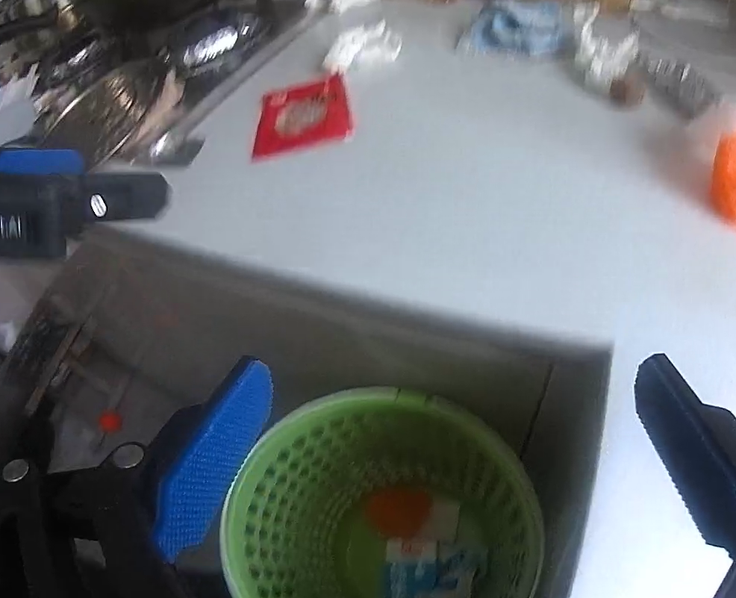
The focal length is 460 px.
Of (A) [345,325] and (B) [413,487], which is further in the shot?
(B) [413,487]

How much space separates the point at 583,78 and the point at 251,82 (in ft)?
1.214

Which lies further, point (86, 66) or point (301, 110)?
point (86, 66)

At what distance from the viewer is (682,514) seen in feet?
0.546

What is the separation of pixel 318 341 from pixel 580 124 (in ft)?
0.963

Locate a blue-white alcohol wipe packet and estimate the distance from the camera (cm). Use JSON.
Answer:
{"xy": [428, 567], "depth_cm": 50.4}

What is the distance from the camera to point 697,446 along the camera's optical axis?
71mm

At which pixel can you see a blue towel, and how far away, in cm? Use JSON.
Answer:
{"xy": [517, 30], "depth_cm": 41.2}

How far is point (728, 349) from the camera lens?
20.5 centimetres

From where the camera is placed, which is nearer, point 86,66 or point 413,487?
point 413,487

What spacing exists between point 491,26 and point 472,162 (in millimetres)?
218

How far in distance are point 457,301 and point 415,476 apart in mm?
377

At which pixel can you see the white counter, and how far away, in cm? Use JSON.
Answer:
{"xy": [491, 220], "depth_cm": 29.5}

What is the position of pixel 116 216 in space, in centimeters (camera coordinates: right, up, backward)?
(-9.5, 2.6, -15.2)

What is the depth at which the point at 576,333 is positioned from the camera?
23.7 centimetres

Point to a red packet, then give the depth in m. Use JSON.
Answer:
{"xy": [304, 116], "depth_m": 0.408}

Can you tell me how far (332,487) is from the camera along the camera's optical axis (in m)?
0.518

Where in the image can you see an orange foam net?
(398, 511)

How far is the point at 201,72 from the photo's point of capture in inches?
20.63

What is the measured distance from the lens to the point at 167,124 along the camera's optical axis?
1.469 ft

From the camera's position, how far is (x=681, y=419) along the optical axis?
0.079 meters

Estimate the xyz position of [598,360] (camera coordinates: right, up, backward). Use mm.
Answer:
(126, -38, -234)
